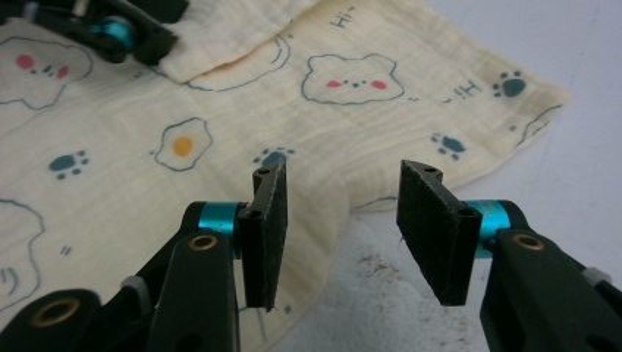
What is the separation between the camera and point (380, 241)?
0.133 m

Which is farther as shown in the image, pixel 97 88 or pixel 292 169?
pixel 97 88

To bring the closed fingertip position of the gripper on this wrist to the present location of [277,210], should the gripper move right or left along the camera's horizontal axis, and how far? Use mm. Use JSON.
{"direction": "left", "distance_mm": 18}

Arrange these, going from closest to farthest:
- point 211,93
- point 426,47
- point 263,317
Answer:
point 263,317, point 211,93, point 426,47

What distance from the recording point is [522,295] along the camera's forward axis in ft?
0.179

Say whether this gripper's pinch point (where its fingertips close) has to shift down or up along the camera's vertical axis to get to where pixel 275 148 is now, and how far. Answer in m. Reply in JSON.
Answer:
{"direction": "up", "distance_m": 0.019}

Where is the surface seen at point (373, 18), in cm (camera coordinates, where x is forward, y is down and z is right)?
(20.6, -10.2, 4.1)

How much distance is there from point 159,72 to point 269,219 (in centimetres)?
14.4

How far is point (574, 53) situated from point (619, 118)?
0.050 meters

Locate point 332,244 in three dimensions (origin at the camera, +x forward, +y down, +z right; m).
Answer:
(0.131, 0.028, 0.009)

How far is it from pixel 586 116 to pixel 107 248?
240mm

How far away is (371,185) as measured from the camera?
136mm

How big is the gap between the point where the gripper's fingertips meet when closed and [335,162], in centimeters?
3.1

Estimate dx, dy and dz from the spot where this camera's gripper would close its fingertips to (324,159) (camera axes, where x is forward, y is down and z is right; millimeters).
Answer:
(31, -14, -2)

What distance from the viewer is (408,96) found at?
0.569 feet

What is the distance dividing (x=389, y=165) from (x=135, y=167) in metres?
0.117

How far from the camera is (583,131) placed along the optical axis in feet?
0.533

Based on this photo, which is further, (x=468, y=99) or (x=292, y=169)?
(x=468, y=99)

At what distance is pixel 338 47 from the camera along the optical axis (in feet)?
0.628

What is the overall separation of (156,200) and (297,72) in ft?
0.328

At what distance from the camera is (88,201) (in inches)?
5.54

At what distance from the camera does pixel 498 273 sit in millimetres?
65

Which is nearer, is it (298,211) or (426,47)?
(298,211)

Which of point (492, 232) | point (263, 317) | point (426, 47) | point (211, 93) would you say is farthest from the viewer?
point (426, 47)

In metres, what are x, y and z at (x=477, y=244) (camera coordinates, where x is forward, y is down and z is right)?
(0.074, 0.016, 0.039)

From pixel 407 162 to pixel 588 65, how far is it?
0.173 metres

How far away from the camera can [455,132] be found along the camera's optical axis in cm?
16.1
